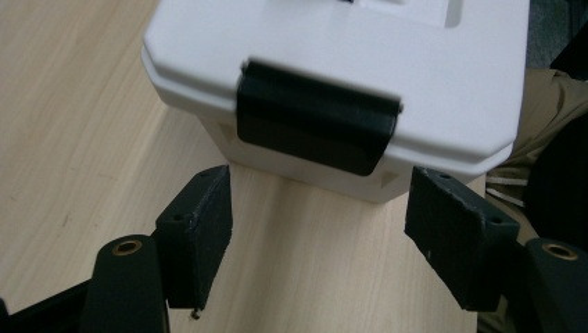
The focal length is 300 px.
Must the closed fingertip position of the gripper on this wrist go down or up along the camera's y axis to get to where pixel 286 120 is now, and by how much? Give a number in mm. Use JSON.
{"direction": "up", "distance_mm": 28}

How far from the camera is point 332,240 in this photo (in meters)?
0.253

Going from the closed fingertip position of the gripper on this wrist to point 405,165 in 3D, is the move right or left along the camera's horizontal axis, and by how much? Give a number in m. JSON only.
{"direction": "right", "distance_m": 0.042}

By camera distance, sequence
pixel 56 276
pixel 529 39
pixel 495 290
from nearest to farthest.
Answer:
1. pixel 495 290
2. pixel 56 276
3. pixel 529 39

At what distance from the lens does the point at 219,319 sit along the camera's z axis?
0.232m

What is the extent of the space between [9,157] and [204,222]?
0.305m

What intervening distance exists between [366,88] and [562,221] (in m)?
0.311

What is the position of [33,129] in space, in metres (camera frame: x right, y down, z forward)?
(-0.242, -0.034, 0.277)

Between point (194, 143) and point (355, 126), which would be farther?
point (194, 143)

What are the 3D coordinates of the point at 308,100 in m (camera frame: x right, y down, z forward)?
(0.006, -0.028, 0.130)

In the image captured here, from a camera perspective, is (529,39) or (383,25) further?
(529,39)

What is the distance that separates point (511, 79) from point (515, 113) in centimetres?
1.7

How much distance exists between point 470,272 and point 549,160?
37.5cm

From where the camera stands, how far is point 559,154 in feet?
1.121

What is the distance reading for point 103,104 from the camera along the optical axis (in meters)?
0.287

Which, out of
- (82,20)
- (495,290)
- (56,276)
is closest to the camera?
(495,290)

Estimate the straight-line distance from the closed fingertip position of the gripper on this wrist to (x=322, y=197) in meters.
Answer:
0.153

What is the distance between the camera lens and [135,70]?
0.985ft

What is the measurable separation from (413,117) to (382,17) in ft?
0.177

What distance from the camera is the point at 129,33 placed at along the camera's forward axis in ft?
1.028

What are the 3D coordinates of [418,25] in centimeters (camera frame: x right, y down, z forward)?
(5.9, -6.8, 14.3)

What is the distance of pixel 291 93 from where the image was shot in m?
0.130

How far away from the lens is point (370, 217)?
0.855 ft

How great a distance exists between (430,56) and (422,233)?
0.289ft

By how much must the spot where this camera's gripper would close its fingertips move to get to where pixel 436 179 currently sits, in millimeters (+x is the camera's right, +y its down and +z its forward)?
(32, -4, -26)

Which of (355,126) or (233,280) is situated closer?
(355,126)

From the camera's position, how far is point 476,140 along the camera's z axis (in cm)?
12.5
